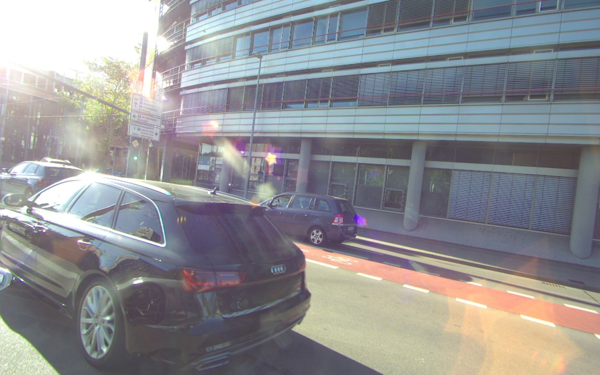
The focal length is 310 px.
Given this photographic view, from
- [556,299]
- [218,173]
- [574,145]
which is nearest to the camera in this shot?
[556,299]

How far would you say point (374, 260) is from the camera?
8757 mm

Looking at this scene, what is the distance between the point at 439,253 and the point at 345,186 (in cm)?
644

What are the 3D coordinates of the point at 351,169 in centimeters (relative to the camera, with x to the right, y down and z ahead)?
(267, -136, 1653)

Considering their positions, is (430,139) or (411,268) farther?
(430,139)

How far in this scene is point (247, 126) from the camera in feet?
60.7

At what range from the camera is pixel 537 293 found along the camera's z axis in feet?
24.6

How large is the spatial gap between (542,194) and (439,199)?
380 centimetres

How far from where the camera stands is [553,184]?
12.1 m

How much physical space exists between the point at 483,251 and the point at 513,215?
6.40 ft

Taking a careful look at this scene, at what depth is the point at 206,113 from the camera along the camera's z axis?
20881 millimetres

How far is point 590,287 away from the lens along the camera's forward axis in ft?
28.6

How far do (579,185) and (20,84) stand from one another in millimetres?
79507

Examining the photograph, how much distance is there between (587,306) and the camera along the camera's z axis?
6.85 m

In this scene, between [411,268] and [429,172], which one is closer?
[411,268]

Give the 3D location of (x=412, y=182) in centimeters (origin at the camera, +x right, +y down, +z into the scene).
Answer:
(500, -57, 1394)

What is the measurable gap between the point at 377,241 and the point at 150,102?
19.2 m

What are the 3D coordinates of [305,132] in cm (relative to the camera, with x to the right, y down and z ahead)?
(21, -323, 1644)

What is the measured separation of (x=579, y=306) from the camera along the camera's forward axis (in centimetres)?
674

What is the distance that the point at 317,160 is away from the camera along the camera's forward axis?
17.1m

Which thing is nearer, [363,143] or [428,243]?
[428,243]

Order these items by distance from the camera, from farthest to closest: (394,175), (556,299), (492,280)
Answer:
(394,175) > (492,280) > (556,299)

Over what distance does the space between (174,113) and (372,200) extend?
54.4ft
